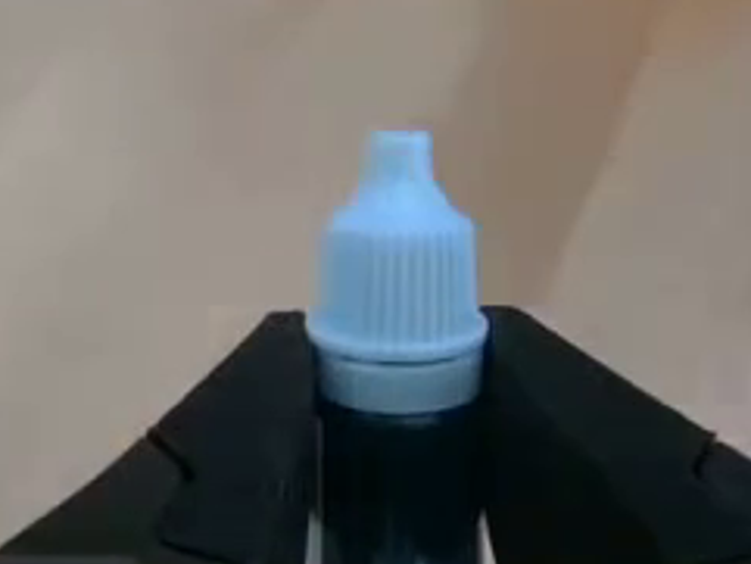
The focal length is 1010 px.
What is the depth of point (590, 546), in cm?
6.8
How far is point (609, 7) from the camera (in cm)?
32.8
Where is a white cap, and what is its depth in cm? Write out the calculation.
Position in the image: (394, 322)
Opposite edges: (398, 132), (398, 412)
Apparent size = 412 - 132 = 280 px
Real size ≈ 2.8 cm
Depth = focal length * real size / apparent size = 1010 * 2.8 / 280 = 10.1 cm
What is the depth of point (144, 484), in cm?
6.7
